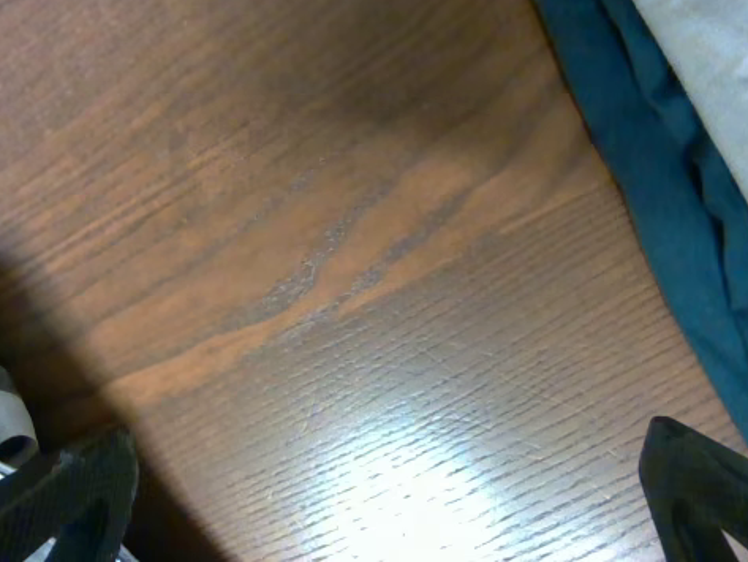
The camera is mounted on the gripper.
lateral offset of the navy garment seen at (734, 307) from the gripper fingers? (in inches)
5.2 in right
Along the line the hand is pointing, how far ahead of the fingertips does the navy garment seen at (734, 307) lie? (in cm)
9.9 cm
